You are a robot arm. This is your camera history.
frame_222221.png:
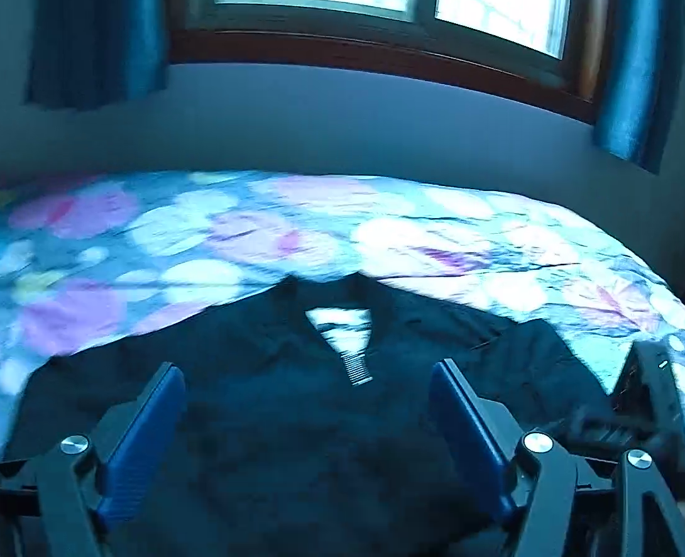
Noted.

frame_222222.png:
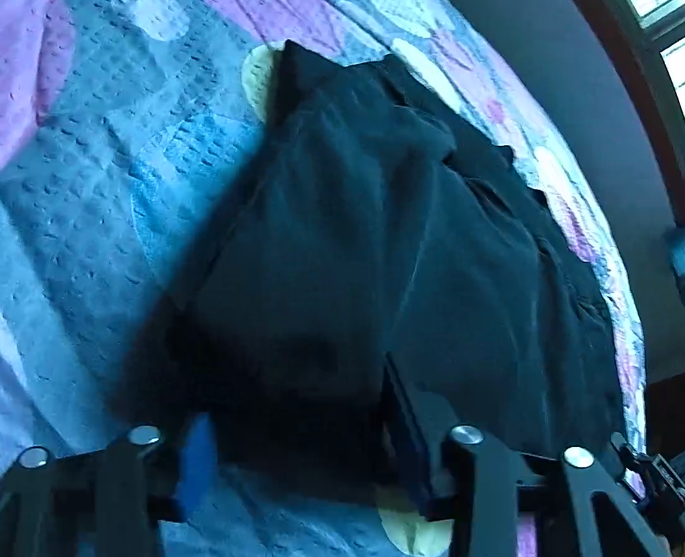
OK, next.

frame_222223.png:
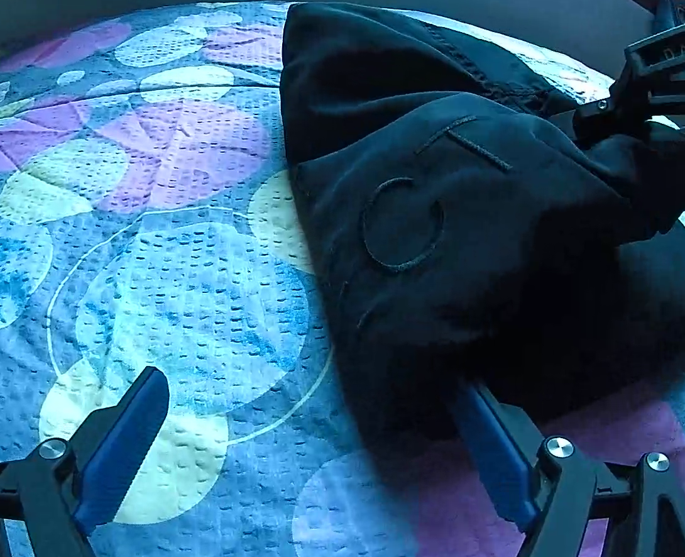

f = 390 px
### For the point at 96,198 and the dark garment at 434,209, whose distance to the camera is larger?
The point at 96,198

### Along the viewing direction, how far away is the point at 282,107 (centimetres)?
Roughly 22.8 cm

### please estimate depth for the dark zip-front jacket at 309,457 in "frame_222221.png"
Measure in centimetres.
Roughly 27.6 cm

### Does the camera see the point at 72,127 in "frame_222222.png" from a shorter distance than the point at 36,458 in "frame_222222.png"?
No

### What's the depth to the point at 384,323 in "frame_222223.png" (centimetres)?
Roughly 12.1 cm

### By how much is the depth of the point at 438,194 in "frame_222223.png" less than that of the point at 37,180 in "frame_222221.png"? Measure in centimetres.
45.4 cm

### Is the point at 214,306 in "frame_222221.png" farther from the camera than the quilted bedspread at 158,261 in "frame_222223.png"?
Yes

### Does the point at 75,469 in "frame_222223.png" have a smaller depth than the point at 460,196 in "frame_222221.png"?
Yes

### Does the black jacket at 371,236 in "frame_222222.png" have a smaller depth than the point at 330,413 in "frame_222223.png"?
Yes

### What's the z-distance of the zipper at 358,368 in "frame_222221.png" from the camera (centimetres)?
Roughly 36.1 cm

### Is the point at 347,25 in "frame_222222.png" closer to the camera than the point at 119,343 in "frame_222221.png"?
Yes

